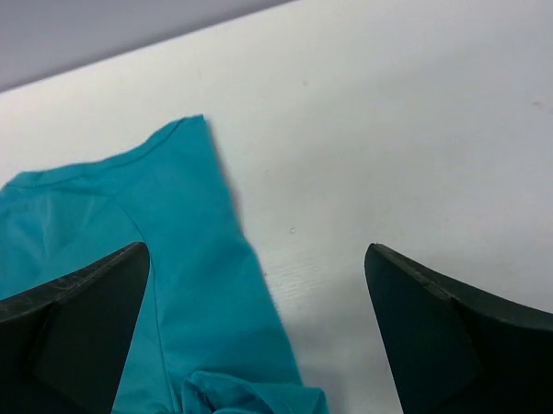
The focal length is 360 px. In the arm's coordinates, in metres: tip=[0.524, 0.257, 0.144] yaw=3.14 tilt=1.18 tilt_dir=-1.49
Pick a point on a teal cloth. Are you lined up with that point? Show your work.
Teal cloth: at (210, 357)
Spot straight below the gripper: (286, 276)
Gap right in the image ≈ -0.055 m
Gap up in the image ≈ -0.057 m
Image right, in the arm's axes = (cos(yaw), sin(yaw)) = (cos(3.14), sin(3.14)) = (-1.000, 0.002)
Image up, in the arm's axes = (-sin(yaw), cos(yaw)) = (-0.002, -1.000)
Move = gap right × image right + gap up × image up = -0.055 × (-1.000, 0.002) + (-0.057) × (-0.002, -1.000) = (0.055, 0.057) m
Target = tip + move = (0.524, 0.257) + (0.055, 0.057) = (0.579, 0.314) m
Distance to move = √(0.055² + 0.057²) = 0.079 m
Lined up (within 0.02 m)? 0.079 ≥ 0.02, so no
